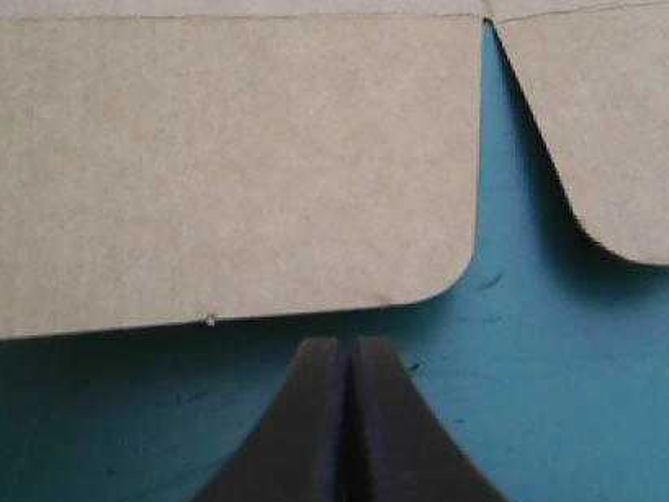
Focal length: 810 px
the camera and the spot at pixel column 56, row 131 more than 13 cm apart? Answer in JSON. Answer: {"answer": true}
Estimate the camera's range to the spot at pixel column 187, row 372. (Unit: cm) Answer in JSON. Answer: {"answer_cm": 21.6}
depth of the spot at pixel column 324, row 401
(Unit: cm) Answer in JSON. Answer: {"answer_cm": 9.9}
